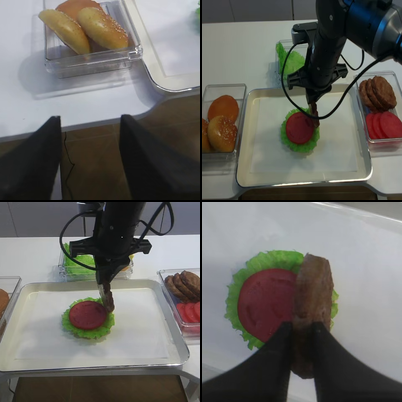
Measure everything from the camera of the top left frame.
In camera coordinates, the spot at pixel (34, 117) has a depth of 29 cm.
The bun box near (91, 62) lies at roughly 29 cm from the camera.
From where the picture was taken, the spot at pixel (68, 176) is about 103 cm away.
